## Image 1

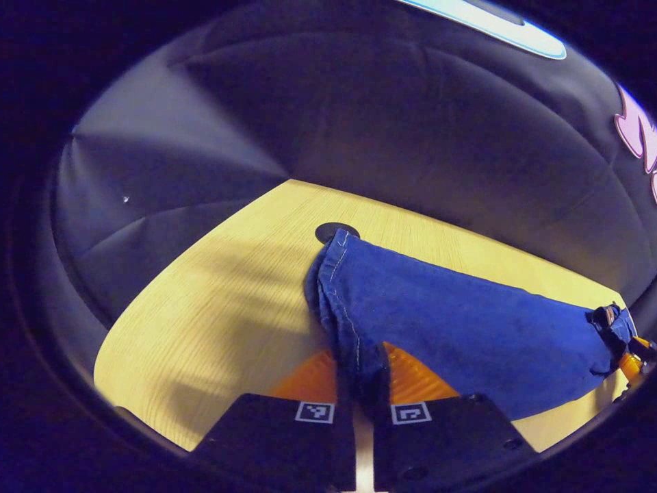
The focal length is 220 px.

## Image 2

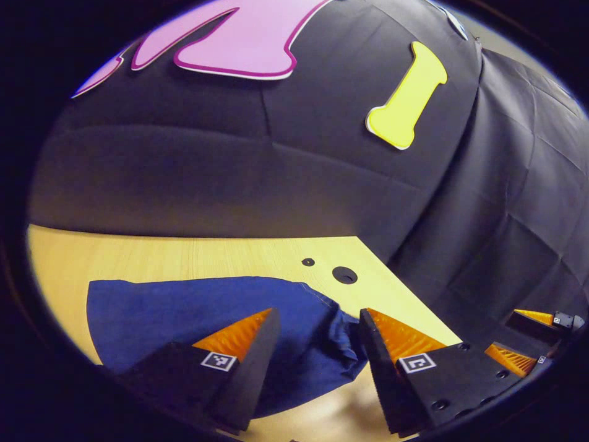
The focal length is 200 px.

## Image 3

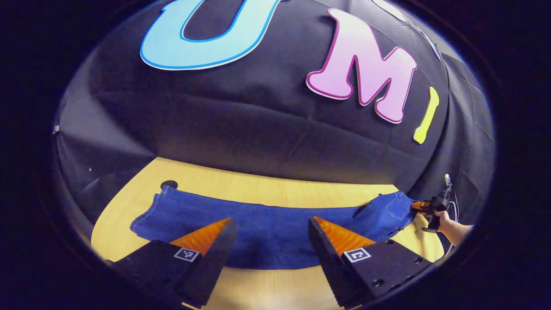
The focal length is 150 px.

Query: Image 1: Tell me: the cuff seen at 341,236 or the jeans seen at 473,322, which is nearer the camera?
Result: The jeans
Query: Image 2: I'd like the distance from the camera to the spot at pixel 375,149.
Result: 28.2 cm
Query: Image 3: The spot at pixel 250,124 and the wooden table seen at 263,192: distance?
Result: 21.4 cm
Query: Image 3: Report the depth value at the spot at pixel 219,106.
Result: 29.7 cm
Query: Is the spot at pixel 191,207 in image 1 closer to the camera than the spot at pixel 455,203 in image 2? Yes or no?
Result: Yes
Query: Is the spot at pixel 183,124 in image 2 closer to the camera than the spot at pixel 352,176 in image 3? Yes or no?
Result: Yes
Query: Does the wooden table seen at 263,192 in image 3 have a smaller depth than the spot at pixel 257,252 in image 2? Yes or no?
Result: No
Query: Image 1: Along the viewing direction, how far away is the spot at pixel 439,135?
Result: 21.2 cm
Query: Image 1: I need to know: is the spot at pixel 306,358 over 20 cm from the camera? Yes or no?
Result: No
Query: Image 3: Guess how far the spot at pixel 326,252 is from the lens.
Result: 8.5 cm
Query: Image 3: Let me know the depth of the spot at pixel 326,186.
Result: 49.8 cm
